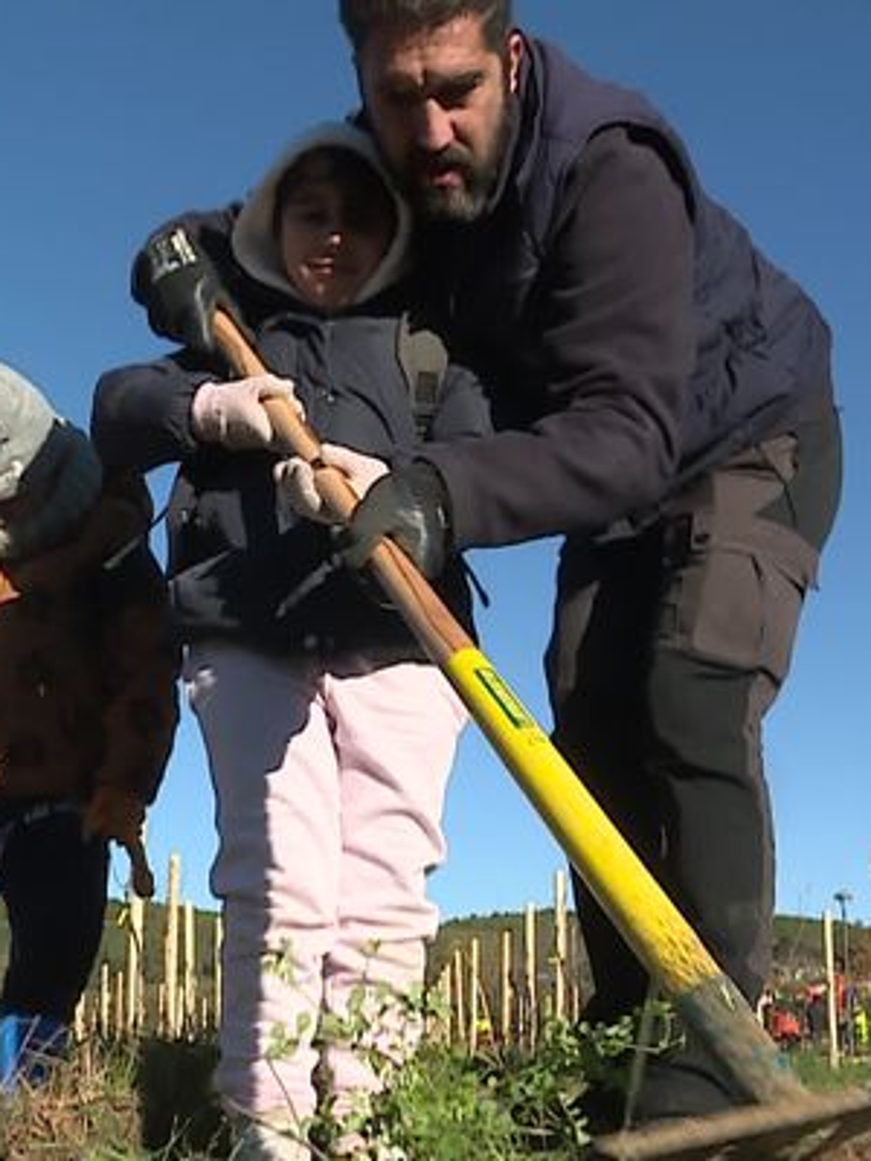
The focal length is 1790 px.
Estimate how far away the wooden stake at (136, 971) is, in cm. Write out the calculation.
Edges: (136, 896), (135, 1032)
True size ≈ 26.3 cm
Size in the image = √((136 - 135)² + (1032 - 896)²) = 136 px
Distance from the camera = focal length × true size / size in the image = 1790 × 26.3 / 136 = 346.2 cm
